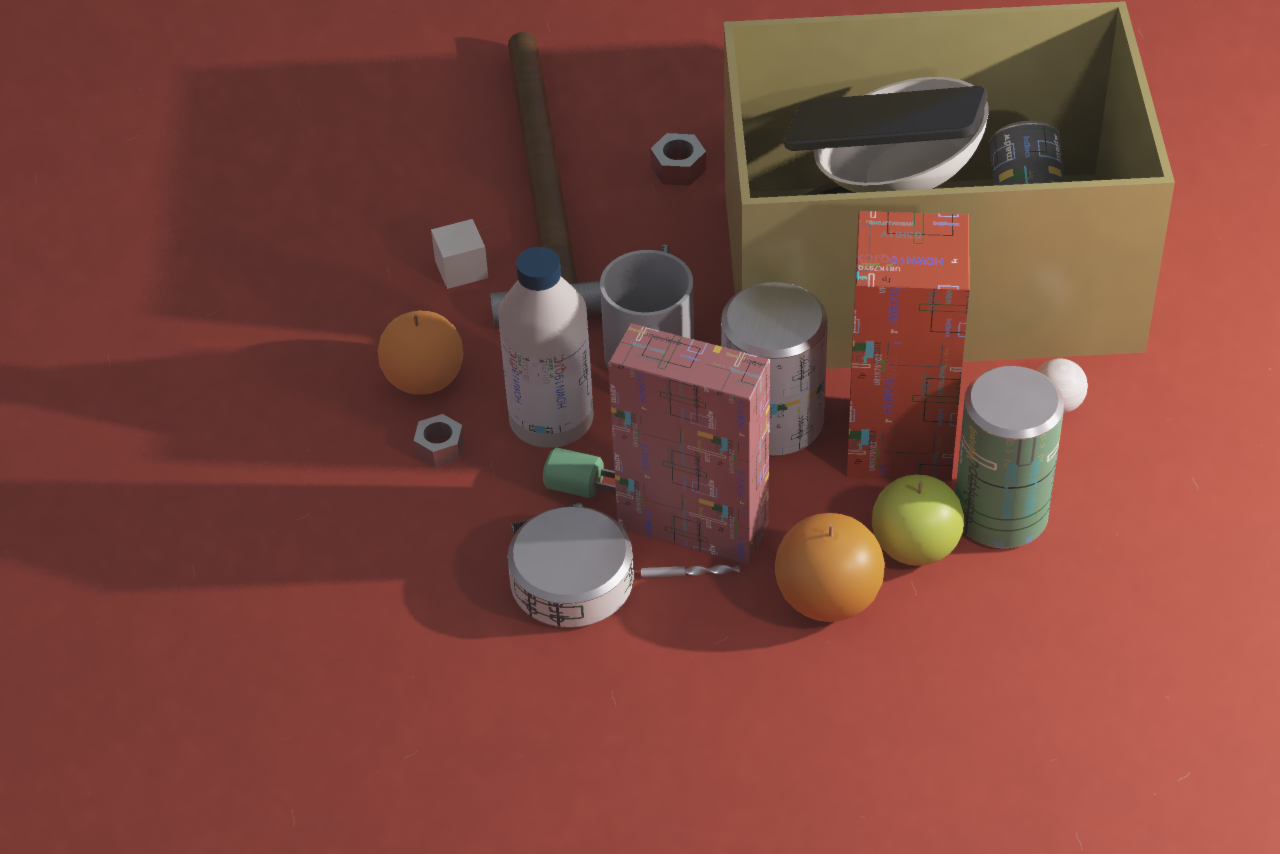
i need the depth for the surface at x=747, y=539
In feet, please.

5.6

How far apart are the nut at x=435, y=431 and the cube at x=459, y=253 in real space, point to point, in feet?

0.5

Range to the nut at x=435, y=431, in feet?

6.0

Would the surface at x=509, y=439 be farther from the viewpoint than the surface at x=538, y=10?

nope

